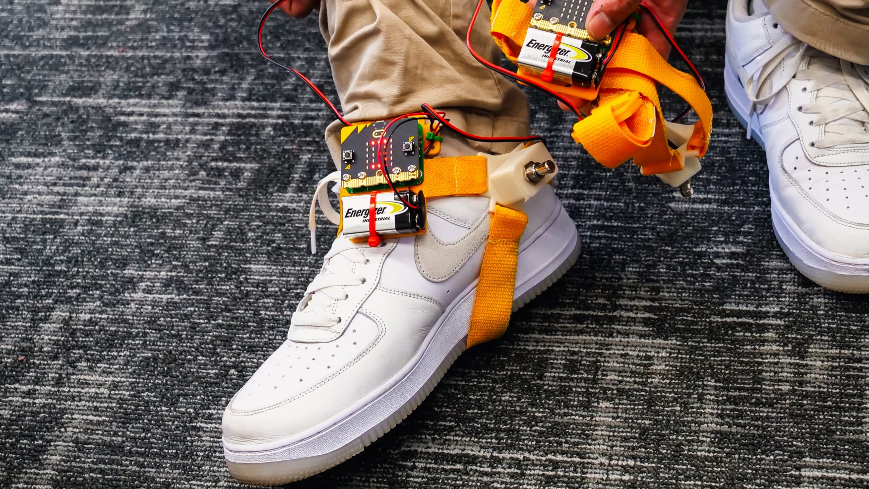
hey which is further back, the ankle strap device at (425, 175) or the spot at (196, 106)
the spot at (196, 106)

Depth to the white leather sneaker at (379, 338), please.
73.8 cm

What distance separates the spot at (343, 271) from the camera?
75.1 cm

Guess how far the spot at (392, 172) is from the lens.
72.6 cm

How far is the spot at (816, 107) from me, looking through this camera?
83.4 cm

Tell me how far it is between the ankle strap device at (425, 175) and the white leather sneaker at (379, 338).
10.6 cm

